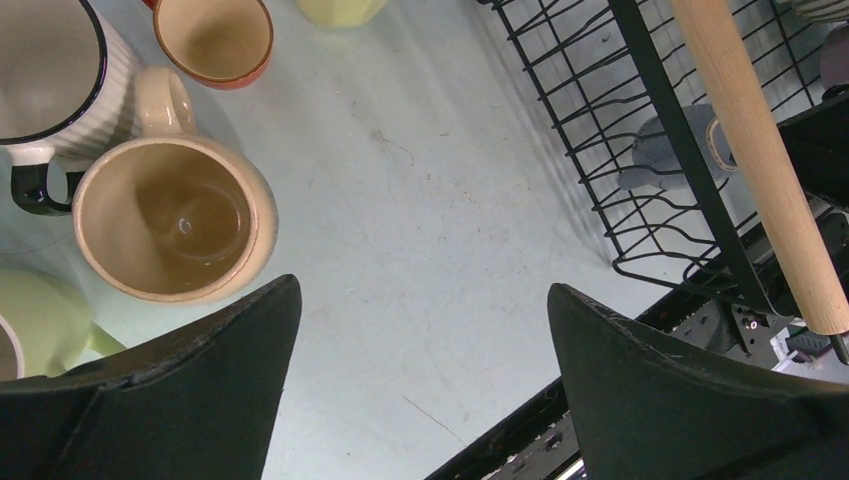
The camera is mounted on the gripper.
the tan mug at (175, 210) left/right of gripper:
left
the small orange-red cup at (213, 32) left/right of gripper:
left
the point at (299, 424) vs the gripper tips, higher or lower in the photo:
lower
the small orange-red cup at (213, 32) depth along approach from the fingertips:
21.3 cm
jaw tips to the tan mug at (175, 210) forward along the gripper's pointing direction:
12.2 cm
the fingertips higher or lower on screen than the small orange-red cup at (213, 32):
lower
